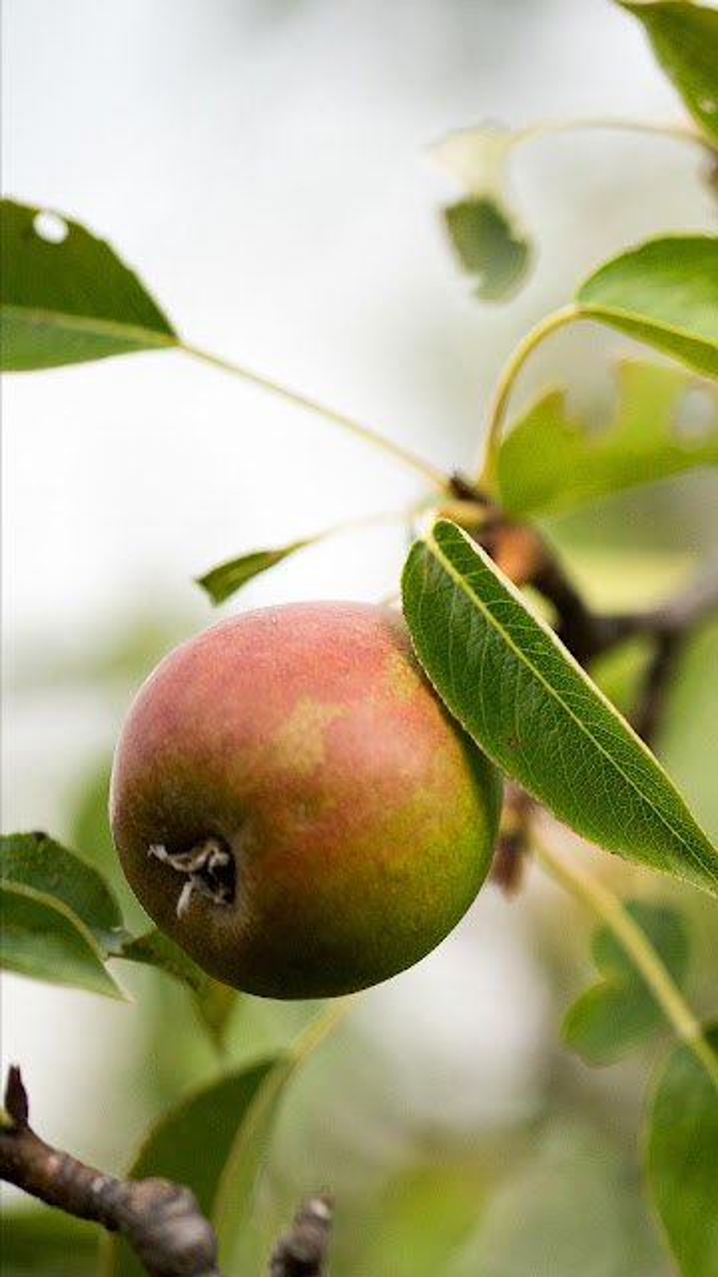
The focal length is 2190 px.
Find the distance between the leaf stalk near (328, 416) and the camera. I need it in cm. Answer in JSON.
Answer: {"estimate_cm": 37.6}
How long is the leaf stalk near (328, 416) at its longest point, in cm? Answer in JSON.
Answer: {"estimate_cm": 5.2}
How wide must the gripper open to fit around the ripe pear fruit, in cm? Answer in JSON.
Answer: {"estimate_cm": 5.2}
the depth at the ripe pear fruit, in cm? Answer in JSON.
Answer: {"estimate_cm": 28.9}
